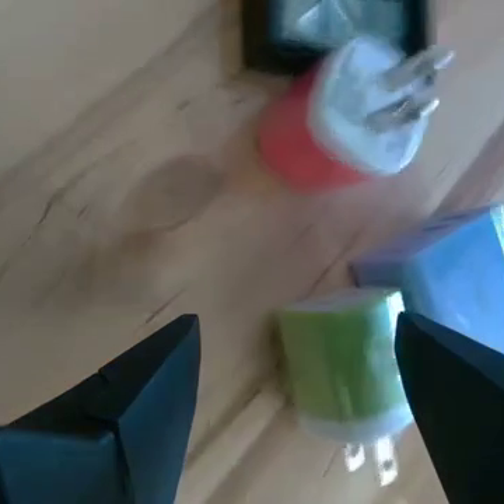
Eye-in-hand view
How far should the hand move laterally to line up with the green plug seen at (346, 366)? Report lengths in cm. Round it.
1 centimetre to the right.
Tell me how far the end effector's fingertips are from the pink-and-white plug seen at (346, 114). Report lengths in cm. Round it.
About 5 centimetres.
Please tell me the depth of the green plug seen at (346, 366) as seen from the camera. Report lengths in cm. Round it.
About 11 centimetres.
